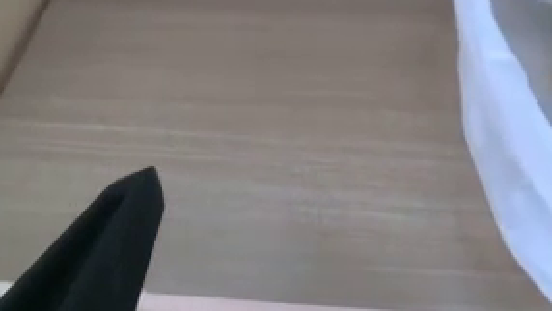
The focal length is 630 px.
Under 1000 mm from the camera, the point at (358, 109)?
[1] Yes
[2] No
1
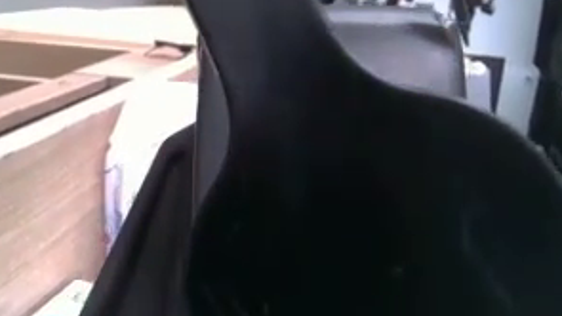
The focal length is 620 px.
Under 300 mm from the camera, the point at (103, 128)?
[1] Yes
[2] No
2
